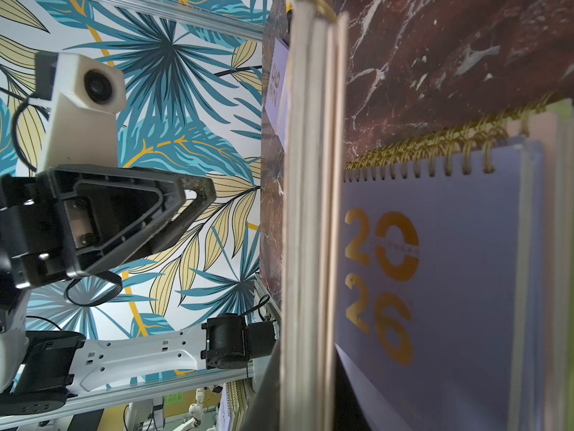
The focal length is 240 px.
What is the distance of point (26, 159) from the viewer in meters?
0.639

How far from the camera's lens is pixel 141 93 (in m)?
0.710

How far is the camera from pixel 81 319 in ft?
2.278

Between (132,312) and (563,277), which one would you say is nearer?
(563,277)

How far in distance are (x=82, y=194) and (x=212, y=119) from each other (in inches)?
26.45

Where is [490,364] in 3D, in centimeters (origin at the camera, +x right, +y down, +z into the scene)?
(7.6, 5.2, 8.6)

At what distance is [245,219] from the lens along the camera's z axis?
2.659 ft

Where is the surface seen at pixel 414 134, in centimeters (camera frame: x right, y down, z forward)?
(10.0, -5.9, 18.1)

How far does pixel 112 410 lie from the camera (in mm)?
841

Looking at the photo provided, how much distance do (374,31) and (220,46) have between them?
0.690 m

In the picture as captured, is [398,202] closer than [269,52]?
Yes

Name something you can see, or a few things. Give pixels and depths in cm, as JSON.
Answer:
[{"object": "lilac cover", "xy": [450, 279], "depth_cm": 10.0}]

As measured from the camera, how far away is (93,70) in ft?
0.584

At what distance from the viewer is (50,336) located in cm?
41.3

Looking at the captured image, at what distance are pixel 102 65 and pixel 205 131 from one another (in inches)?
23.99

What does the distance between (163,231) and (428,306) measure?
18.8 centimetres

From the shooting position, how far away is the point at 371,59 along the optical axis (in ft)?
0.763

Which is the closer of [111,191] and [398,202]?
[398,202]
